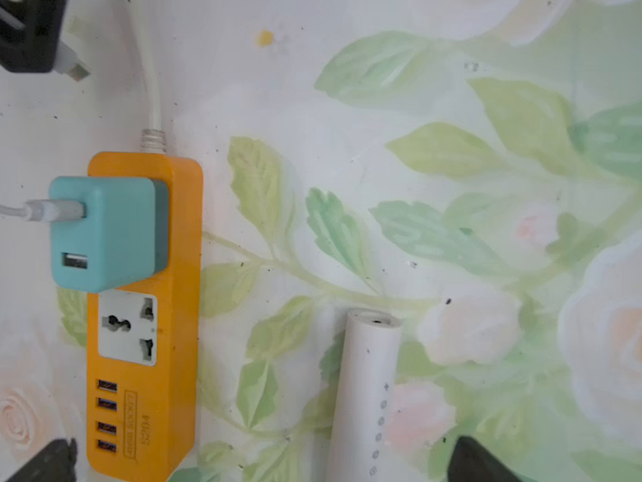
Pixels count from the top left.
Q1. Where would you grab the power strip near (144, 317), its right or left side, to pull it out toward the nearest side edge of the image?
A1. left

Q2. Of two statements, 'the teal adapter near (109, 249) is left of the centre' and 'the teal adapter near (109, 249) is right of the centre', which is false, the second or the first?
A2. the second

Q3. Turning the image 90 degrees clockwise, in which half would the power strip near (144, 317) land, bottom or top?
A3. top

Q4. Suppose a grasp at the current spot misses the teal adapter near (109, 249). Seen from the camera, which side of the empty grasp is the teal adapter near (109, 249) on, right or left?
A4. left

